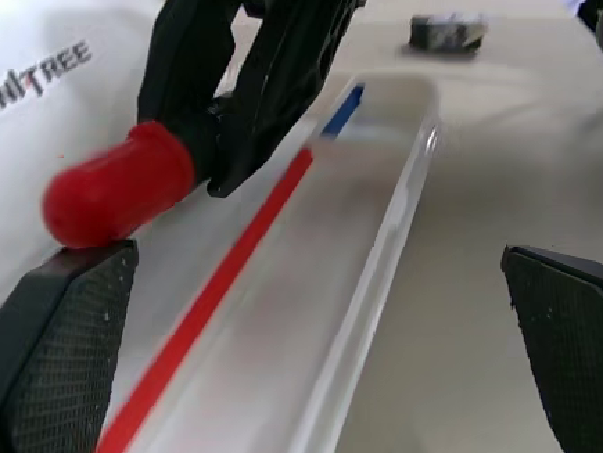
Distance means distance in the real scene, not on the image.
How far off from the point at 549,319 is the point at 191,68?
0.379ft

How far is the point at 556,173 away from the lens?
8.57 inches

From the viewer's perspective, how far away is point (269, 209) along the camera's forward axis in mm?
189

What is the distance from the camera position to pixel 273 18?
14.9 centimetres

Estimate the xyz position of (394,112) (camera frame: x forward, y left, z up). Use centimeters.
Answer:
(24.7, -4.2, 5.1)

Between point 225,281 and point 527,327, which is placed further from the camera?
point 225,281

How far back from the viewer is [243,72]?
0.472 feet

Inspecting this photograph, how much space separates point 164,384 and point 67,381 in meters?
0.068

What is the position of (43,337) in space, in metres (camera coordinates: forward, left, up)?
(0.064, 0.030, -0.013)

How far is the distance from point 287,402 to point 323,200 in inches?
3.32

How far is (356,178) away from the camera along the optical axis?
0.674 ft

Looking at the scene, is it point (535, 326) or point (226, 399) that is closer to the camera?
point (535, 326)

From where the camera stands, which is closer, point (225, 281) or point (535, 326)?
point (535, 326)

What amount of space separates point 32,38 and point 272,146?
0.095m

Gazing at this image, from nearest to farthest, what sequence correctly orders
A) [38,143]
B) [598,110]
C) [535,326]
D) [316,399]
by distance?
[535,326] < [316,399] < [38,143] < [598,110]

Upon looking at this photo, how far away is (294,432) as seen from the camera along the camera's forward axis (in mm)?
122

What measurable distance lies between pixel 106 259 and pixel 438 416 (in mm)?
84

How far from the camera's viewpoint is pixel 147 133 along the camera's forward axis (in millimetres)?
130

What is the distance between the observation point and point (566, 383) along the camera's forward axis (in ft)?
0.270

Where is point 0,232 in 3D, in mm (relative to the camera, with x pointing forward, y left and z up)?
(153, 86, -2)

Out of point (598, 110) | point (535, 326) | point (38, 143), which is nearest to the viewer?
point (535, 326)

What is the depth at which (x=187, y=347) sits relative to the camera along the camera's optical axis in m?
0.143

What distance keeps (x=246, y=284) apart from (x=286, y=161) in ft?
0.231
